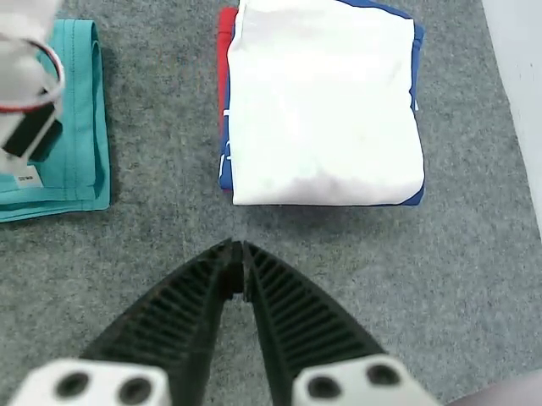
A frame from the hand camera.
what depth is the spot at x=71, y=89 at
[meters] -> ~0.281m
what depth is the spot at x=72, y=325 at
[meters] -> ~0.261m
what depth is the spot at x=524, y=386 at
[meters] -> ~0.393m
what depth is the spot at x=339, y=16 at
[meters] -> ~0.302m
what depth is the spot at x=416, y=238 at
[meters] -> ~0.381m
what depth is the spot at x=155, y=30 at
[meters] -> ~0.324m
